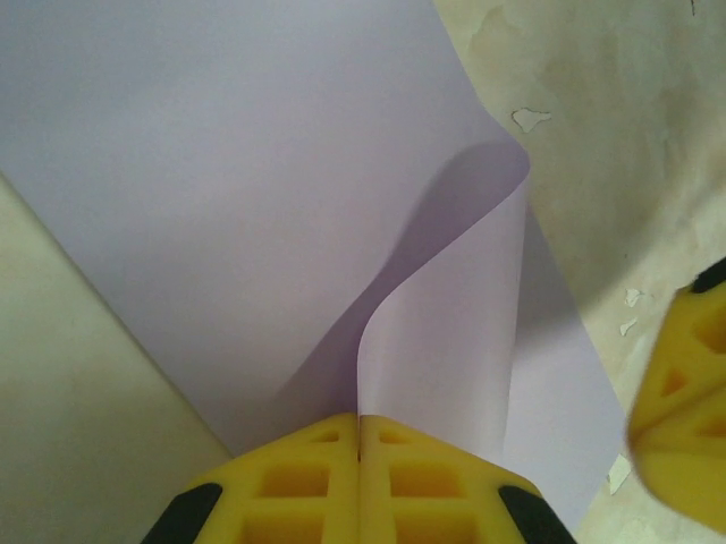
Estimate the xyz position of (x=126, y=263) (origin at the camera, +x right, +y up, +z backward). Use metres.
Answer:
(-0.039, 0.002, -0.076)

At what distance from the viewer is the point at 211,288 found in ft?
0.271

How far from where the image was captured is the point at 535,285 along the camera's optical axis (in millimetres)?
126

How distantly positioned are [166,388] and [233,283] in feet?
0.072

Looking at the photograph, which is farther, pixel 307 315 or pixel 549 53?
pixel 549 53

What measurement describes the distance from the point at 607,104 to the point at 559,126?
2.7 cm

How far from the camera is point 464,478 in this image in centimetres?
6.7

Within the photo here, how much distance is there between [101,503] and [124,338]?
2.7 centimetres

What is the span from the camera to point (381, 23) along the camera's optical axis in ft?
0.334

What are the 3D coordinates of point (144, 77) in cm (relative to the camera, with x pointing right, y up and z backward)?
(-3.7, 3.5, -7.7)

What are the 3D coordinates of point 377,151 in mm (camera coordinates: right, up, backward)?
(5, 28, -101)

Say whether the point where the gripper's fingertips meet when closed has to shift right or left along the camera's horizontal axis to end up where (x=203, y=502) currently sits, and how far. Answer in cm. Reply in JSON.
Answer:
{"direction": "left", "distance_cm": 2.1}

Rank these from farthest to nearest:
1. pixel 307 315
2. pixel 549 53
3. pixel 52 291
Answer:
pixel 549 53
pixel 307 315
pixel 52 291

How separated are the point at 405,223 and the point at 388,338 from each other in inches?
1.06

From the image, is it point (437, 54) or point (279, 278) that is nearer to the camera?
point (279, 278)

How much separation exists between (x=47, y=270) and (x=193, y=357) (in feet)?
0.089

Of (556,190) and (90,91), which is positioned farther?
(556,190)

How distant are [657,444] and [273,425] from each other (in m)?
0.069

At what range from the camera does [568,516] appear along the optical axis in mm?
132

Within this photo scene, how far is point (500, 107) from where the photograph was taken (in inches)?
4.75

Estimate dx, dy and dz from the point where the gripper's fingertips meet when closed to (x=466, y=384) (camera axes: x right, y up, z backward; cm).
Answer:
(2.6, 0.8, -1.5)

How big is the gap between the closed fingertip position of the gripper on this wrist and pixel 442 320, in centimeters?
3.3

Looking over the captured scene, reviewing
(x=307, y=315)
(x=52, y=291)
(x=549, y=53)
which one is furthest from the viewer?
(x=549, y=53)

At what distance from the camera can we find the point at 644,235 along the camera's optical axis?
0.155 m

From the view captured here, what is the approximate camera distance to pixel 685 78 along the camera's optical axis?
17.0cm

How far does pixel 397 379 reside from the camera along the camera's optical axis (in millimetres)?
100

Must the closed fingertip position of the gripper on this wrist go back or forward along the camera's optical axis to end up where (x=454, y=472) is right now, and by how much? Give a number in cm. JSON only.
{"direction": "back", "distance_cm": 2.4}
